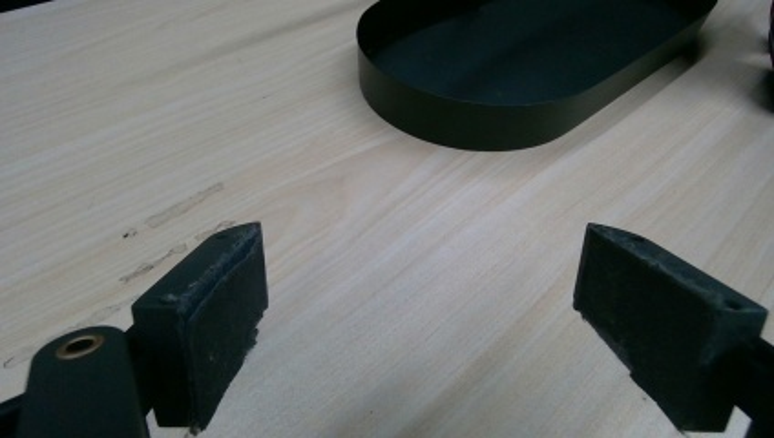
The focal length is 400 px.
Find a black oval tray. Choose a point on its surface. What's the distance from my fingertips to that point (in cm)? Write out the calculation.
Where the fingertips would meet: at (420, 245), depth: about 11.4 cm
Black oval tray: at (488, 73), depth: about 26.7 cm
Forward = object depth - fingertip depth = 26.7 - 11.4 = 15.3 cm
Right of the fingertips: about 5.9 cm
Down from the fingertips: about -10.6 cm
Straight-line distance = sqrt(forward^2 + right^2 + down^2) = sqrt(15.3^2 + 5.9^2 + (-10.6)^2) = 19.5 cm
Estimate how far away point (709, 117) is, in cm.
24.4
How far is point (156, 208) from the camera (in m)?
0.198
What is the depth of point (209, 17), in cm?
32.0
